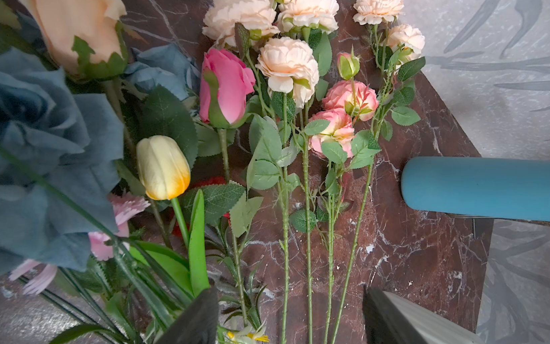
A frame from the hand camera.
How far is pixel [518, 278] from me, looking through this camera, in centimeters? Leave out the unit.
63.4
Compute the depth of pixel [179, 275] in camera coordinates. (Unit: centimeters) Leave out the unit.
19.0
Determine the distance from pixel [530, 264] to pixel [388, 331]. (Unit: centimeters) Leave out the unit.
95.4
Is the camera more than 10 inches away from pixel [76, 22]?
no
